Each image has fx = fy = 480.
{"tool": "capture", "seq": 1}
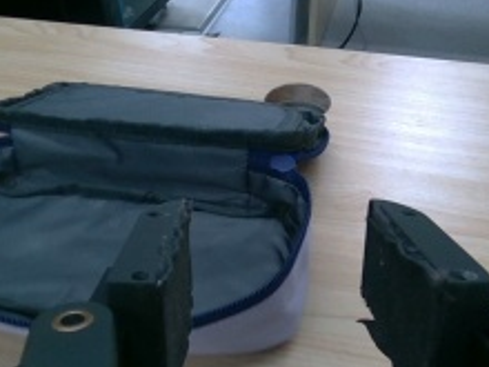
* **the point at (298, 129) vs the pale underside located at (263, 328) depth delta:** 0.047 metres
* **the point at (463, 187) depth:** 0.297 metres
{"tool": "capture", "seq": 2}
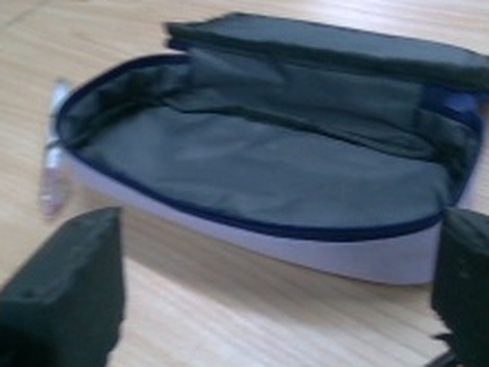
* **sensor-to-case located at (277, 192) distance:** 0.257 metres
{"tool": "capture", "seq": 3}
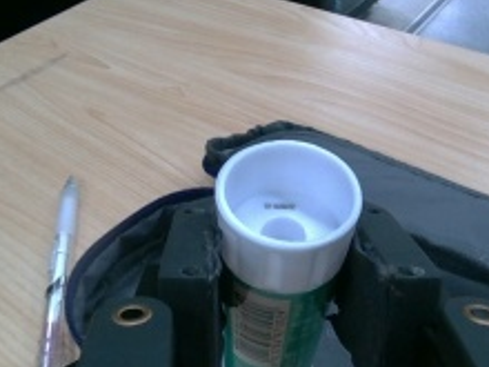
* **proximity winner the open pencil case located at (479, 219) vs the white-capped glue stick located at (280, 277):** the white-capped glue stick
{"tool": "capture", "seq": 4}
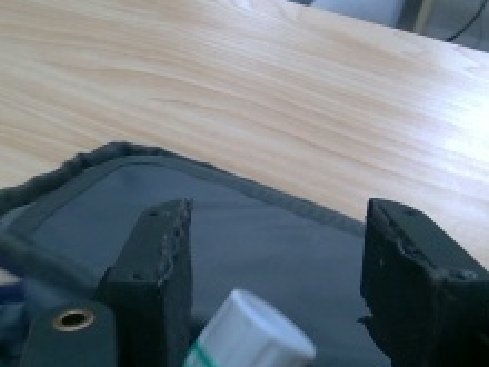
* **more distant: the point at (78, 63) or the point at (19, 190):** the point at (78, 63)
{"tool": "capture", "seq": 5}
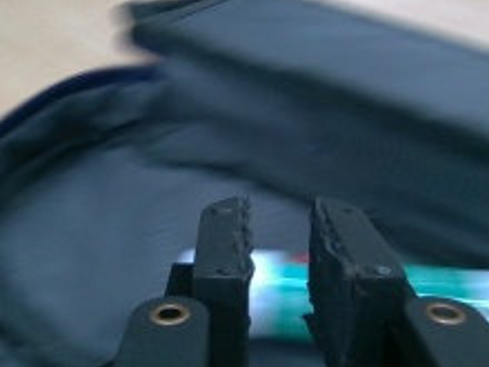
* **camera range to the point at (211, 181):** 0.188 metres
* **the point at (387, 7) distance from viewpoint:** 0.255 metres
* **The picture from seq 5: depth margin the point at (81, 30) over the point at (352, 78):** 0.114 metres
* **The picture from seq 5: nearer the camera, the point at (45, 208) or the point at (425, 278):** the point at (425, 278)
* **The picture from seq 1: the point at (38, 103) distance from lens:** 0.301 metres
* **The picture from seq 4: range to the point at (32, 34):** 0.320 metres
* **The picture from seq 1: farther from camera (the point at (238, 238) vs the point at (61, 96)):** the point at (61, 96)
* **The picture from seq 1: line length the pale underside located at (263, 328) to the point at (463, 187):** 0.164 metres
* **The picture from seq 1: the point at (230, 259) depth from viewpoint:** 0.241 metres
